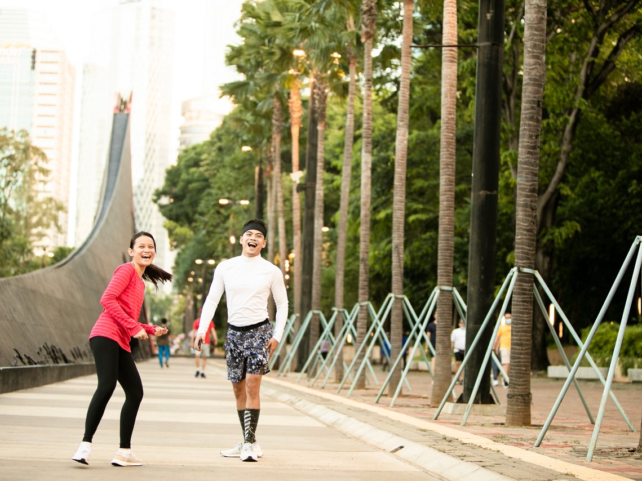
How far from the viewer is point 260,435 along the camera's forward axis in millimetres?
12220

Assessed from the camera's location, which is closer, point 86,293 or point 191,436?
point 191,436

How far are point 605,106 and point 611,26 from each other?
286 inches

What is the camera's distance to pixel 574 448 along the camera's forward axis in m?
10.2

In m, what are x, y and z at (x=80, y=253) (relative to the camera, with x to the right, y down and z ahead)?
(-8.18, 0.43, 35.94)

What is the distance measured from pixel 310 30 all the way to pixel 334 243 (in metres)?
29.2

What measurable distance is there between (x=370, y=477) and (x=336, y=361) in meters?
18.7

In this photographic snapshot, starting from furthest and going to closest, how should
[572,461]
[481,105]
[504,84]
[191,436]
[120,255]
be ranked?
[120,255]
[504,84]
[481,105]
[191,436]
[572,461]

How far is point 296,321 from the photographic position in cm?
3479

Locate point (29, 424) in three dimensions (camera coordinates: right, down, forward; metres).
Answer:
(-3.35, 2.12, 12.16)

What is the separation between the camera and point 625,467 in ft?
27.9

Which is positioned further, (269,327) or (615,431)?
(615,431)

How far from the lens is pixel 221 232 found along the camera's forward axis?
63.3 meters

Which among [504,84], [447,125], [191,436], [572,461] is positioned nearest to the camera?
[572,461]

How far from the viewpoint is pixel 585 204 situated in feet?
122

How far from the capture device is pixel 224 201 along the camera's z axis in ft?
176

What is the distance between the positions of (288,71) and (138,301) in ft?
87.0

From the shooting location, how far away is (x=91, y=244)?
38254mm

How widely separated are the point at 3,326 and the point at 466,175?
23.9 metres

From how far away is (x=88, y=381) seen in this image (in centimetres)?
2485

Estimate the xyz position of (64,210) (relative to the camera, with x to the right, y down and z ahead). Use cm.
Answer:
(-1901, -219, 7835)

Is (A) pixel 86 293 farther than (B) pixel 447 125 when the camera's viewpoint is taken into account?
Yes

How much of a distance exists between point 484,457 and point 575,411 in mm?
8669
